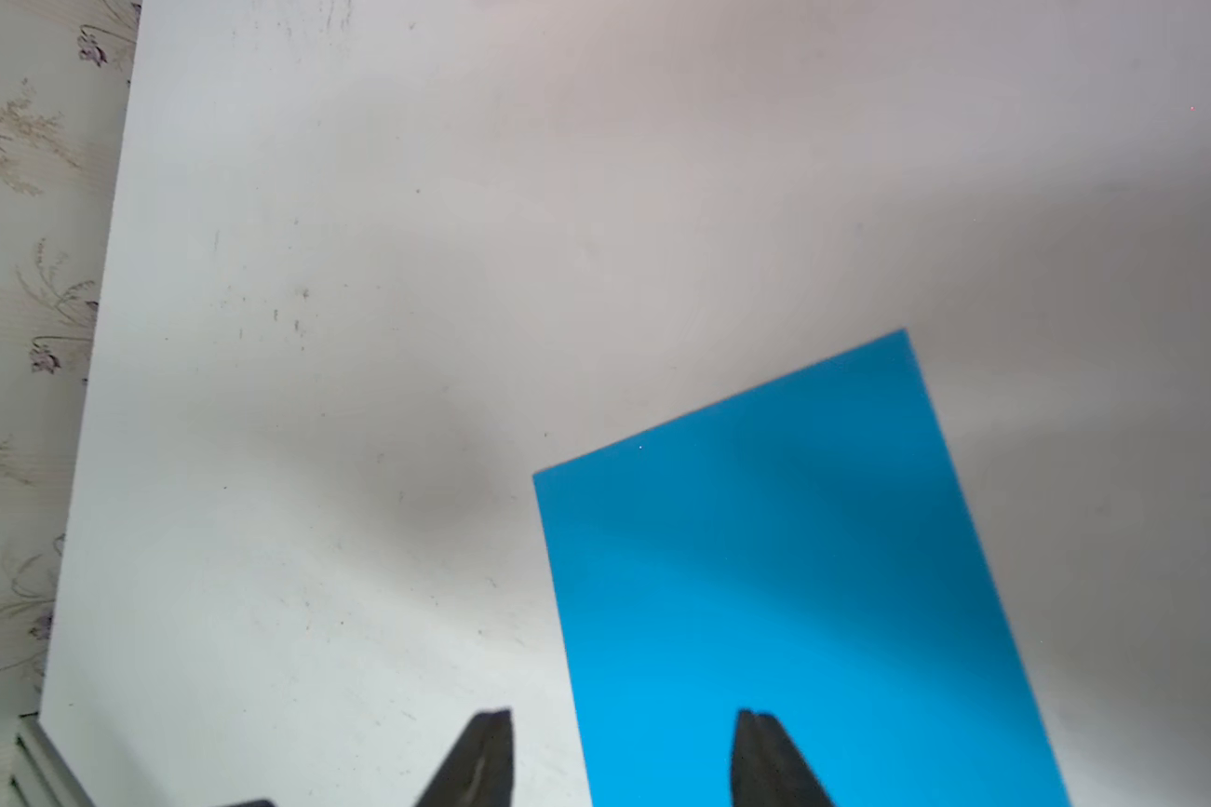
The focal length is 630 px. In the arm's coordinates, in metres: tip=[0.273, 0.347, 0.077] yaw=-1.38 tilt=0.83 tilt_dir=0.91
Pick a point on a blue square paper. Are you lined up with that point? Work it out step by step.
Blue square paper: at (768, 566)
Spot straight below the gripper: (785, 646)
Error right in the picture ≈ -0.005 m
Error up in the picture ≈ 0.018 m
Picture right, in the arm's axes = (cos(yaw), sin(yaw)) = (cos(-1.38), sin(-1.38)) = (0.190, -0.982)
Picture up, in the arm's axes = (-sin(yaw), cos(yaw)) = (0.982, 0.190)
Move = error right × picture right + error up × picture up = -0.005 × (0.190, -0.982) + 0.018 × (0.982, 0.190) = (0.017, 0.008) m
Goal = tip + move = (0.273, 0.347) + (0.017, 0.008) = (0.290, 0.355) m
Length of the move = √(0.017² + 0.008²) = 0.019 m
Lined up (within 0.02 m)? 0.019 < 0.02, so yes
